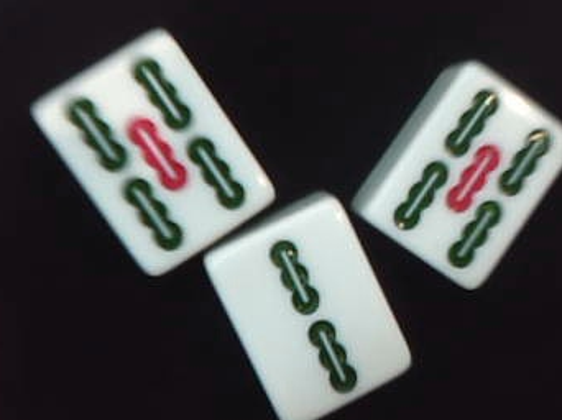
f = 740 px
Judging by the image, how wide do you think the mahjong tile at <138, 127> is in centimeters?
approx. 3.3cm

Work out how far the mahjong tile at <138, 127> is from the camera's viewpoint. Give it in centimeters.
approx. 15.5cm

